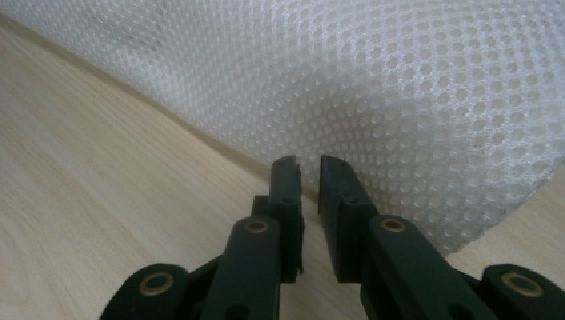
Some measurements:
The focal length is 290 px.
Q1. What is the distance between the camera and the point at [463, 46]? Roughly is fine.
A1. 8 cm

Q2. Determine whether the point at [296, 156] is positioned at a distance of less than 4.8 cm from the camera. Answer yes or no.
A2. No

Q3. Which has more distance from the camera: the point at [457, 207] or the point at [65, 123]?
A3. The point at [65, 123]

